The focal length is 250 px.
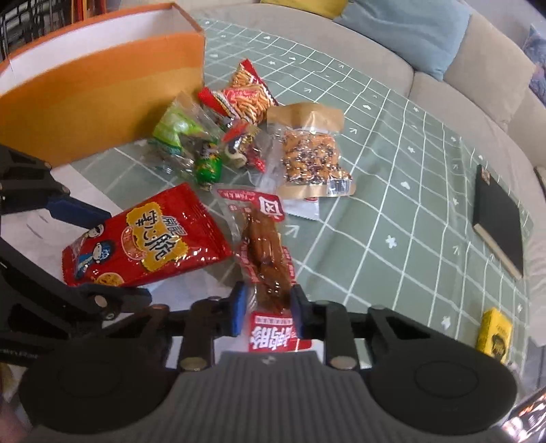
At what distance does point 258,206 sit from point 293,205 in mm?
55

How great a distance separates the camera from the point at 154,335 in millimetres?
66

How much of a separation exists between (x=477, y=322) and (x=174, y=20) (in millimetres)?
573

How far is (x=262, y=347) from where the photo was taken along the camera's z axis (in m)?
0.15

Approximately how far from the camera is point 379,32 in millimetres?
610

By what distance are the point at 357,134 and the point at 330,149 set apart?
11.1 cm

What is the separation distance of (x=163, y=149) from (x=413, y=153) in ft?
1.11

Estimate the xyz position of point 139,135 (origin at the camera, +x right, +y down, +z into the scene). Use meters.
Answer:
(-0.142, -0.102, 0.239)

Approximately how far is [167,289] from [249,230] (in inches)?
3.10

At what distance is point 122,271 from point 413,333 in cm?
15.4

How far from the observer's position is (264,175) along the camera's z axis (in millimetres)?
228

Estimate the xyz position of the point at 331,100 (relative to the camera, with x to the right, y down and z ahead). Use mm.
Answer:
(97, -205, 359)

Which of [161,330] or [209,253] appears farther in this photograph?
[209,253]

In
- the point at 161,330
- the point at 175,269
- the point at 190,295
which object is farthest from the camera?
the point at 190,295

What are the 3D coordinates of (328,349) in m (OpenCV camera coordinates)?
(0.016, 0.033, 0.063)

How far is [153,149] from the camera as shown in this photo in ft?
0.79

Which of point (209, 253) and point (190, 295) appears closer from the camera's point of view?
point (209, 253)

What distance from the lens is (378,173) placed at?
28.5 cm

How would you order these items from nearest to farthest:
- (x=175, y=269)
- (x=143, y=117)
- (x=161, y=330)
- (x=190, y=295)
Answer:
(x=161, y=330)
(x=175, y=269)
(x=190, y=295)
(x=143, y=117)

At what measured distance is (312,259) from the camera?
213 mm

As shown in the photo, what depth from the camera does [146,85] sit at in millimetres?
193

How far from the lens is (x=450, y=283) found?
22.8 centimetres
